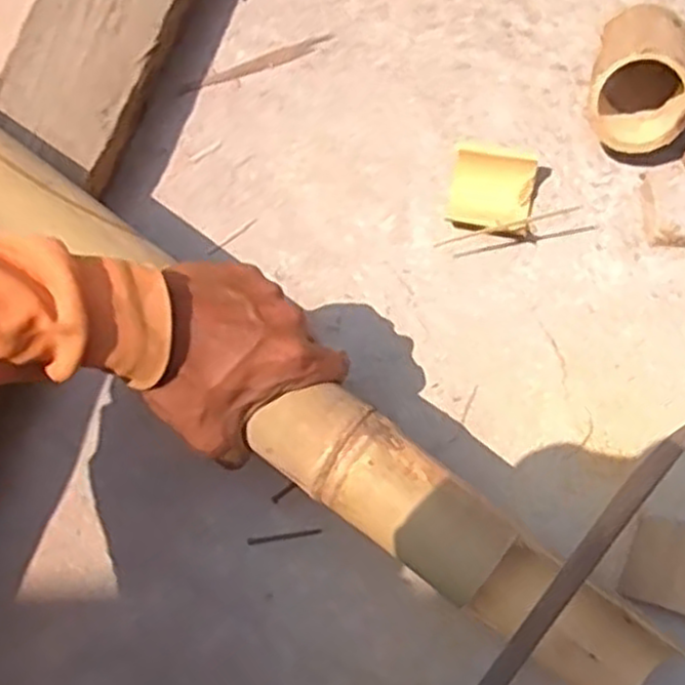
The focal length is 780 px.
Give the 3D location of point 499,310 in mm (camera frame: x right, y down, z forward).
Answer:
(119, -23, 582)

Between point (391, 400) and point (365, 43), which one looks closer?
point (391, 400)

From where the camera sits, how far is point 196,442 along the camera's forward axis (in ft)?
1.427

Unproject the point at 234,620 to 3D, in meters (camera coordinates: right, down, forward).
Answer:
(-0.075, 0.194, 0.529)

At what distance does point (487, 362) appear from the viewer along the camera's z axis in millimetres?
571

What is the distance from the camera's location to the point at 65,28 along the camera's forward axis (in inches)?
23.42

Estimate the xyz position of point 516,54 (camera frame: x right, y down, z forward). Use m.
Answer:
(0.141, -0.229, 0.640)

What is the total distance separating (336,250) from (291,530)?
0.215 meters

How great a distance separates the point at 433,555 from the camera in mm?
414

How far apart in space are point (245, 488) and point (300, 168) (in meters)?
0.253

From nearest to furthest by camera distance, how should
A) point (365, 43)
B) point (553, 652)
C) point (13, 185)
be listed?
point (553, 652) → point (13, 185) → point (365, 43)

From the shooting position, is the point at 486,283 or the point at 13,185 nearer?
the point at 13,185

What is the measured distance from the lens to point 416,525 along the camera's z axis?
41.5 centimetres

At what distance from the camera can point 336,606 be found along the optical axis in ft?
1.729

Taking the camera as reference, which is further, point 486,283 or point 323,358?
point 486,283

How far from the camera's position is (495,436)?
1.807ft

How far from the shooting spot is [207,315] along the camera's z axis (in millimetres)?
419

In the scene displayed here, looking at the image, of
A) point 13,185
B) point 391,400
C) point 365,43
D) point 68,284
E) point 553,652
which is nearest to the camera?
point 68,284

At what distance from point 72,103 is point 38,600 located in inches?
13.87

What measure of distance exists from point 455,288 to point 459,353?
2.00 inches

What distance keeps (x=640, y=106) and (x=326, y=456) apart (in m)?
0.393

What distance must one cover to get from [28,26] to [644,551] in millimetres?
566

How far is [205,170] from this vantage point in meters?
0.632
